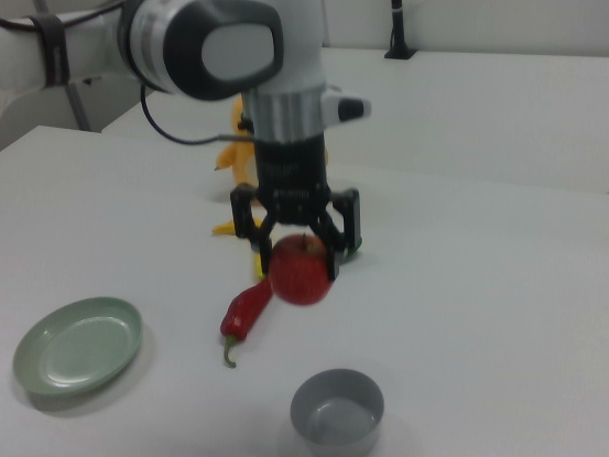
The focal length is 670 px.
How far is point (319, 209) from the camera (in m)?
0.71
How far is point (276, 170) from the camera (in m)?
0.68
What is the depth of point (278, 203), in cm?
71.3
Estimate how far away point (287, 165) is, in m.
0.67
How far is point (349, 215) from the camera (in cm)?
69.9
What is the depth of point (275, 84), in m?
0.63
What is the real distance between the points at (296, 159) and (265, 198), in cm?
7.6
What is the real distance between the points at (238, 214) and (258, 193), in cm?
3.7
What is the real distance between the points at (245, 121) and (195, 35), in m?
0.13
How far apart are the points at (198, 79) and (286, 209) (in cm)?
20.2
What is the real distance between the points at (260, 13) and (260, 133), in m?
0.12
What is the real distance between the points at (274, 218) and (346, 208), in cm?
8.1
